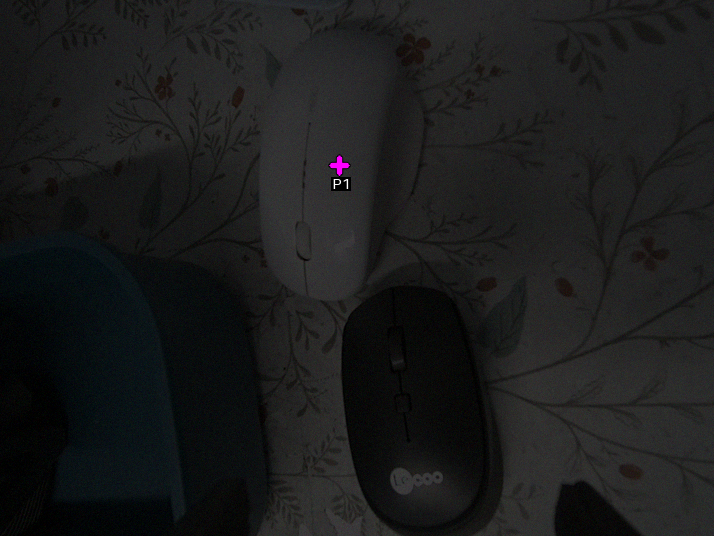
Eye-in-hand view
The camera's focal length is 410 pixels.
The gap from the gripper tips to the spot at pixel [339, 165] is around 11.5 centimetres.
